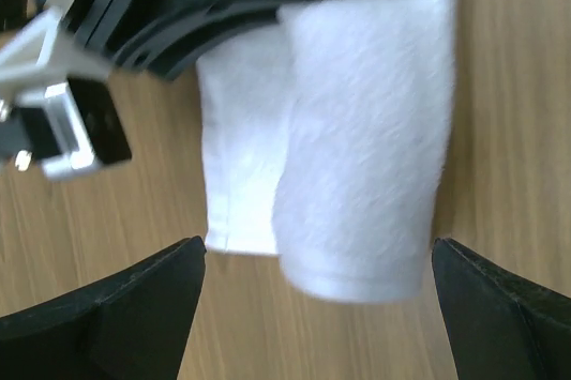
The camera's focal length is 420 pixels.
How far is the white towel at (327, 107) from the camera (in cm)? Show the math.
True span ≈ 12.0 cm
Opposite edges: (327, 0), (327, 298)
Span in the image = 298 - 0 = 298 px
Depth = focal length · true span / span in the image = 420 · 12.0 / 298 = 16.9 cm
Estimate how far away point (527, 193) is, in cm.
19.6
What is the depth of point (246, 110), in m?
0.240
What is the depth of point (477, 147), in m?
0.200
